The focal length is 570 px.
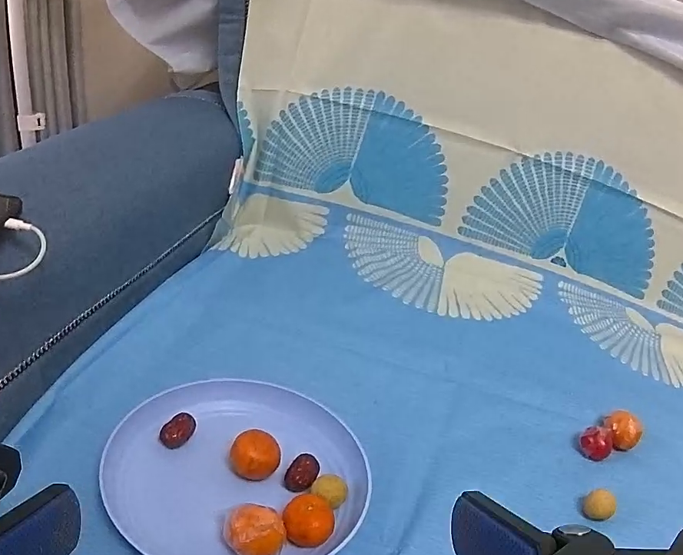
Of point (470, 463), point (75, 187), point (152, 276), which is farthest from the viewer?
point (152, 276)

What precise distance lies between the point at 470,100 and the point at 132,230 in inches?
17.88

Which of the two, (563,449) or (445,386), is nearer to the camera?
(563,449)

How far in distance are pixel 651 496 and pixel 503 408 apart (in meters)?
0.170

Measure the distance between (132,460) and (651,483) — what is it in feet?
1.509

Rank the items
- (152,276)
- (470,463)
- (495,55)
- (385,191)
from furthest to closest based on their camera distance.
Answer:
(385,191)
(495,55)
(152,276)
(470,463)

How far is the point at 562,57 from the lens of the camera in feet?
2.212

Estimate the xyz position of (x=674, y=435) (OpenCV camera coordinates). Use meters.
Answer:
(0.358, 0.150, 0.518)

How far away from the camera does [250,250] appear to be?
2.444 ft

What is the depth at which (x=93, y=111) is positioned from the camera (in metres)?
1.120

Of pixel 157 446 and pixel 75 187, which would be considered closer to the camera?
pixel 157 446

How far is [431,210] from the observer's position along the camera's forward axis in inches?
30.40

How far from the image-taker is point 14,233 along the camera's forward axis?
0.417 metres

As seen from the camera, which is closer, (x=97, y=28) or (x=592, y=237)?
(x=592, y=237)

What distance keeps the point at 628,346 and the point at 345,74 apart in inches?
19.88

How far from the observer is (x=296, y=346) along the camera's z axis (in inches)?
22.82

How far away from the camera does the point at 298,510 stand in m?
0.363

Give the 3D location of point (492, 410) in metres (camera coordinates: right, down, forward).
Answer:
(0.146, 0.123, 0.526)

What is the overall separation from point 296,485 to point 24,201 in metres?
0.344

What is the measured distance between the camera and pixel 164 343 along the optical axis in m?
0.543

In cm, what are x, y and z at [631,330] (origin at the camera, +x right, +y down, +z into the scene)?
(38.0, 5.6, 68.2)

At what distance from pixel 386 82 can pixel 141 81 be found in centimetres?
56.8

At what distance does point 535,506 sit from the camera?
426 millimetres
